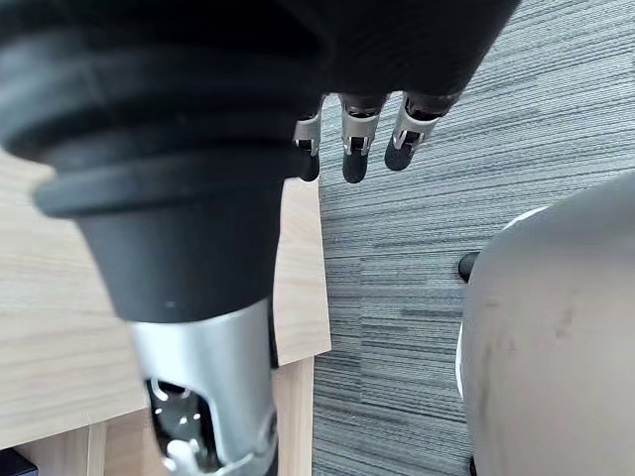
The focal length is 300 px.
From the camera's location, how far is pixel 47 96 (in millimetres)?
45

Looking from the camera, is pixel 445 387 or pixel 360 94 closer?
pixel 360 94

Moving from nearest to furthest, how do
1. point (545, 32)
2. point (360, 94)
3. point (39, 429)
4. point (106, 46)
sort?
point (106, 46), point (360, 94), point (39, 429), point (545, 32)

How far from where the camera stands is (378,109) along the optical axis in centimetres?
12.9

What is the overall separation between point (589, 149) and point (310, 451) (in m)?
0.802

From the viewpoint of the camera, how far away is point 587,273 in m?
0.124

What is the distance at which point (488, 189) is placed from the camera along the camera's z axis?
571 mm

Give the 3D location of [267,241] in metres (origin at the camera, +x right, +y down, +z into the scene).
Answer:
(-0.010, -0.002, 0.070)

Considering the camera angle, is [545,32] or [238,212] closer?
[238,212]

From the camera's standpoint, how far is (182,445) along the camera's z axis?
0.067 metres

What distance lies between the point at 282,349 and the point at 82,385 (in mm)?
305

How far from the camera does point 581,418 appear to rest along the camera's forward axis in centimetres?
10.7

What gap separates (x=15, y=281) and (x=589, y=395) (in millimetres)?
390

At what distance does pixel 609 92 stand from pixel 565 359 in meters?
0.630

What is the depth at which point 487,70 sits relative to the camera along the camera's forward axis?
594 mm

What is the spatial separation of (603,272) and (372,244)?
1.837 ft

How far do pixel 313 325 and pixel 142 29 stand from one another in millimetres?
615

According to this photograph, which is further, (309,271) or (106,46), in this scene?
(309,271)

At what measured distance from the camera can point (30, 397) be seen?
262 millimetres

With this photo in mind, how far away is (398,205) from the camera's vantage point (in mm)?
660

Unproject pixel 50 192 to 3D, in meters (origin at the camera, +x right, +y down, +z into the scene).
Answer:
(-0.047, -0.010, 0.054)

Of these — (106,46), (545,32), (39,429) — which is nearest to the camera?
(106,46)

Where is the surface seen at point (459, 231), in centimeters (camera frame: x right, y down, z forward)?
(29.8, -3.6, 58.9)
